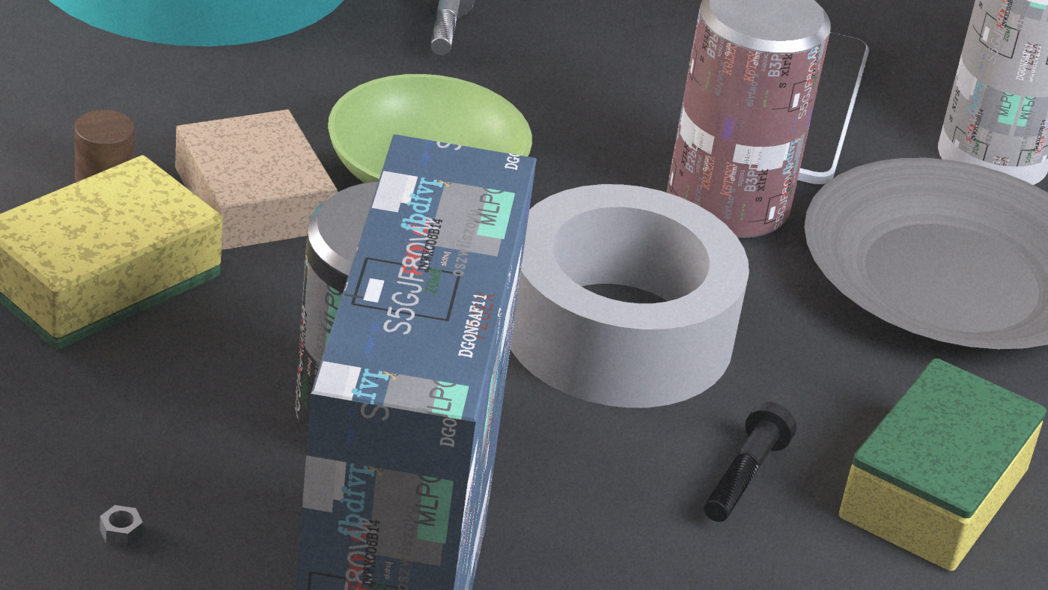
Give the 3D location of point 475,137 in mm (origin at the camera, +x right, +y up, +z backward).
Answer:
(-26, 84, -1310)

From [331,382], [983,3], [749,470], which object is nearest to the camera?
[331,382]

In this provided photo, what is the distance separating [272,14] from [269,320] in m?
0.251

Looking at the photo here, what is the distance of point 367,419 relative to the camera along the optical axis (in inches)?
33.13

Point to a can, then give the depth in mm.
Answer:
(748, 109), 1222 mm

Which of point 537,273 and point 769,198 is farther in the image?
point 769,198

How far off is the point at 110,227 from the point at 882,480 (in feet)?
1.250

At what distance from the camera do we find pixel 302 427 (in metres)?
1.117

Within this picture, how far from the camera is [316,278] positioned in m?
1.062

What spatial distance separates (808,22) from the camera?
1220mm

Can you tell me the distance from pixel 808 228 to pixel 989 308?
0.329 feet

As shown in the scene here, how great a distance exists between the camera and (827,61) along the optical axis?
4.625ft

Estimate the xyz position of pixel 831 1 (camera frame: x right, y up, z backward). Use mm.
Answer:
(185, 177, -1479)

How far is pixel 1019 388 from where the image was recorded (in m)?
1.205

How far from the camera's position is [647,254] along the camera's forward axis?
1221mm

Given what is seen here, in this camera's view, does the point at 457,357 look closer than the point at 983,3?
Yes

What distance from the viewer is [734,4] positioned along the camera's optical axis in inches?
48.23

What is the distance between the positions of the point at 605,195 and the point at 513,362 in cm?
10.0

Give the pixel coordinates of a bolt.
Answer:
(446, 22)
